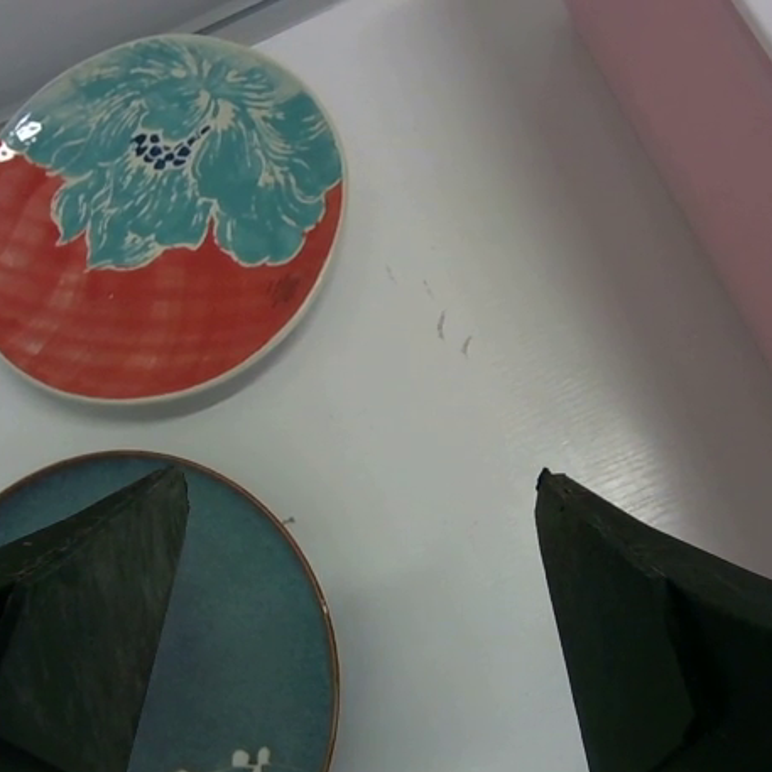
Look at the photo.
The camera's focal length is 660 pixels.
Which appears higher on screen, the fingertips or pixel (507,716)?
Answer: The fingertips.
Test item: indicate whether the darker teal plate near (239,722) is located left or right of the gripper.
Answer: Left.
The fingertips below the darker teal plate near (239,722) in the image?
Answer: No.
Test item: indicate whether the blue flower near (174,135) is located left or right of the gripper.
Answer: Left.
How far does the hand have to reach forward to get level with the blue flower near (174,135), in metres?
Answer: 0.278 metres.
